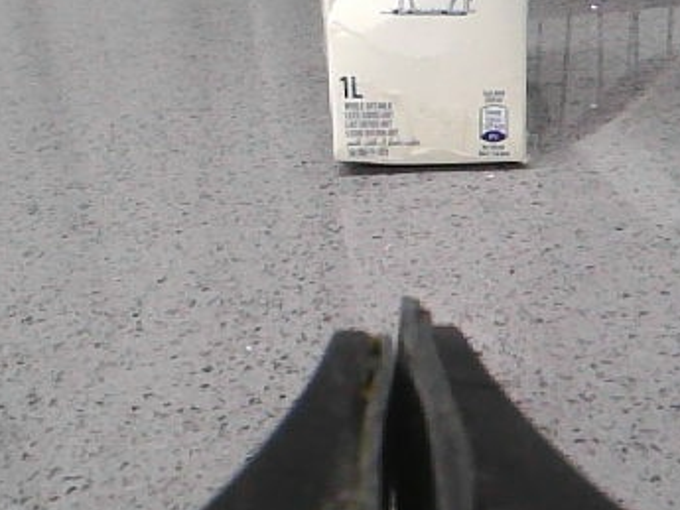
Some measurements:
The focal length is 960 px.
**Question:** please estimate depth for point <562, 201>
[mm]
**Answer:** About 333 mm.

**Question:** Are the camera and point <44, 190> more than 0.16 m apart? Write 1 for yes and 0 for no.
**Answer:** 1

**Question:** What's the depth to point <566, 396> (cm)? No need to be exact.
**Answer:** About 24 cm.

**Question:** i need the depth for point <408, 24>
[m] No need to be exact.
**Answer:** About 0.33 m.

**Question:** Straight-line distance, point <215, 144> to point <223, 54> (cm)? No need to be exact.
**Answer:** About 13 cm.

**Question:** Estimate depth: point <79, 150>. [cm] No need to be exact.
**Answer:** About 42 cm.

